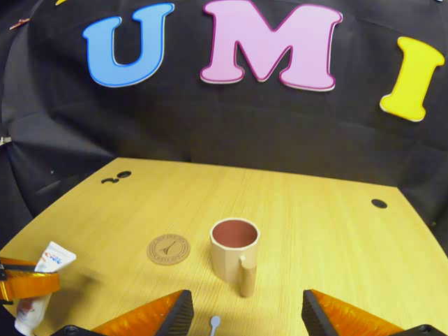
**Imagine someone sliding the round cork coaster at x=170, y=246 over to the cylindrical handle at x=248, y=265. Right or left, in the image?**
right

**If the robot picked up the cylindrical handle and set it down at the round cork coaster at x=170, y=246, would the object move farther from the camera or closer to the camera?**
farther

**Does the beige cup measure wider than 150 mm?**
no

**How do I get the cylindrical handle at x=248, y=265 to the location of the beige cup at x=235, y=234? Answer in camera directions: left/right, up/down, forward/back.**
left by 19 mm, up by 30 mm and forward by 89 mm

